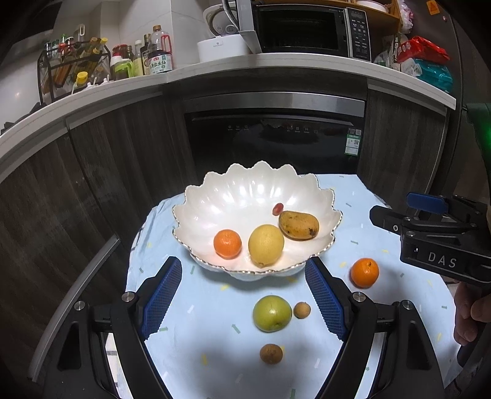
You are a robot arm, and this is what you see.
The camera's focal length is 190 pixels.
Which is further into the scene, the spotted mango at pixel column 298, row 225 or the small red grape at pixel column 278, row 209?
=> small red grape
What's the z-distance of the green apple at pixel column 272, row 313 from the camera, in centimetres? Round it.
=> 19
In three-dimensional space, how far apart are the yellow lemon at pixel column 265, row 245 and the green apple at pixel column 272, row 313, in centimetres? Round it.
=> 10
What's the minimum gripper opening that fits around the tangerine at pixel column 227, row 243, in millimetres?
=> 44
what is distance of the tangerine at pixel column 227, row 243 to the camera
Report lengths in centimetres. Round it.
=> 28
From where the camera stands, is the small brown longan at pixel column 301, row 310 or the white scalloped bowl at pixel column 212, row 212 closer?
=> small brown longan
